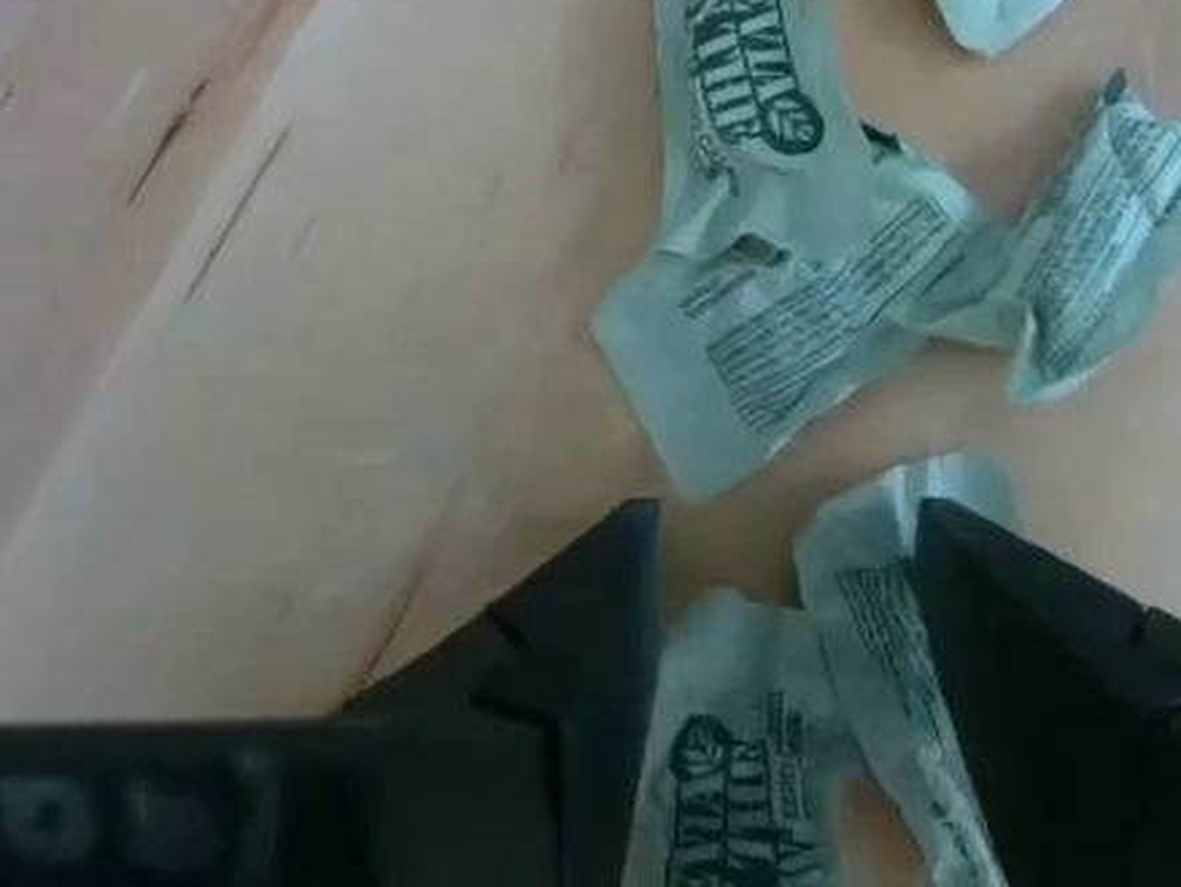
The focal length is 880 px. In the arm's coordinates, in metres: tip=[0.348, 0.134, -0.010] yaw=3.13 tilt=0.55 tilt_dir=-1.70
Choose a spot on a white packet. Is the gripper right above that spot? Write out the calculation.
White packet: pixel (858, 537)
Going straight down, the gripper lands at: (807, 548)
Gap right in the image ≈ 0.006 m
Gap up in the image ≈ 0.002 m
Image right, in the arm's axes = (cos(yaw), sin(yaw)) = (cos(3.13), sin(3.13)) = (-1.000, 0.012)
Image up, in the arm's axes = (-sin(yaw), cos(yaw)) = (-0.012, -1.000)
Move = gap right × image right + gap up × image up = 0.006 × (-1.000, 0.012) + 0.002 × (-0.012, -1.000) = (-0.006, -0.002) m
Goal = tip + move = (0.348, 0.134) + (-0.006, -0.002) = (0.342, 0.132) m
Length of the move = √((-0.006)² + (-0.002)²) = 0.006 m
Lined up (within 0.02 m)? 0.006 < 0.02, so yes
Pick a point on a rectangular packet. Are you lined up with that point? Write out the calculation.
Rectangular packet: pixel (769, 173)
Going straight down, the gripper lands at: (807, 548)
Gap right in the image ≈ -0.007 m
Gap up in the image ≈ 0.045 m
Image right, in the arm's axes = (cos(yaw), sin(yaw)) = (cos(3.13), sin(3.13)) = (-1.000, 0.012)
Image up, in the arm's axes = (-sin(yaw), cos(yaw)) = (-0.012, -1.000)
Move = gap right × image right + gap up × image up = -0.007 × (-1.000, 0.012) + 0.045 × (-0.012, -1.000) = (0.006, -0.045) m
Goal = tip + move = (0.348, 0.134) + (0.006, -0.045) = (0.354, 0.089) m
Length of the move = √(0.006² + (-0.045)²) = 0.045 m
Lined up (within 0.02 m)? 0.045 ≥ 0.02, so no
